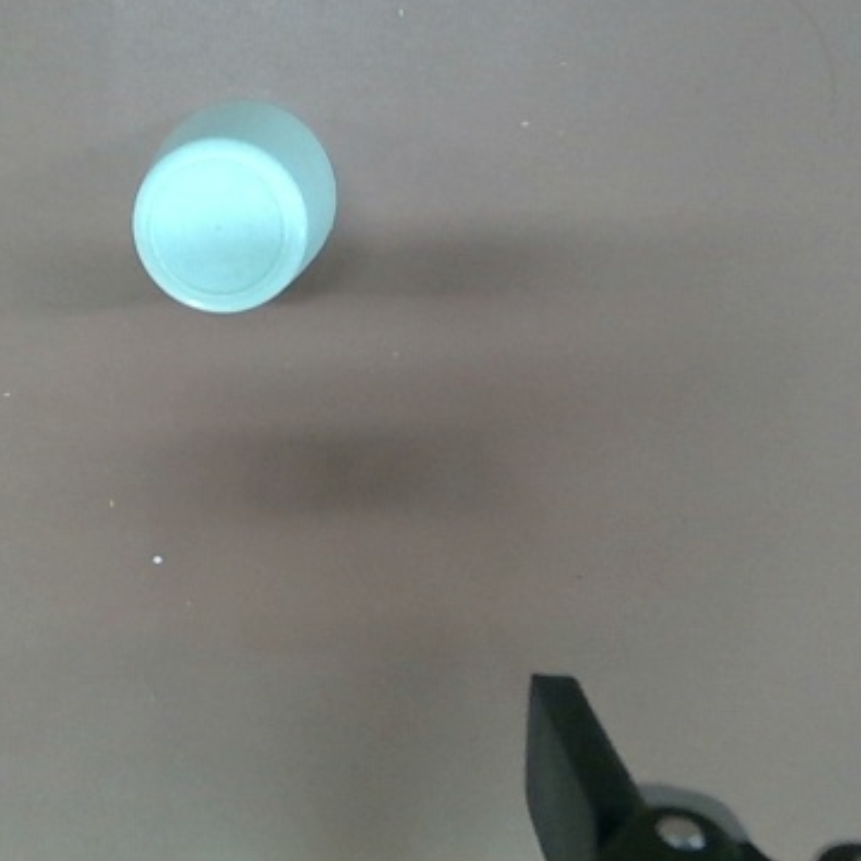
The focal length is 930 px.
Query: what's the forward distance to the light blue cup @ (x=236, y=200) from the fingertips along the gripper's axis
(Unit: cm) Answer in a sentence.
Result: The remaining forward travel before the fingers are even with the light blue cup @ (x=236, y=200) is 14 cm.
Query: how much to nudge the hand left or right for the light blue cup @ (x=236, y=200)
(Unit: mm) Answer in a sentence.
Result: I need to move sideways to line up with the light blue cup @ (x=236, y=200), and the move is 16 mm left.
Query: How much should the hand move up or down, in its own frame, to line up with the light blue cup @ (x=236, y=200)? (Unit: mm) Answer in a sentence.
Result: For the arm to point straight at the light blue cup @ (x=236, y=200), its up/down shift in the gripper frame is 94 mm up.
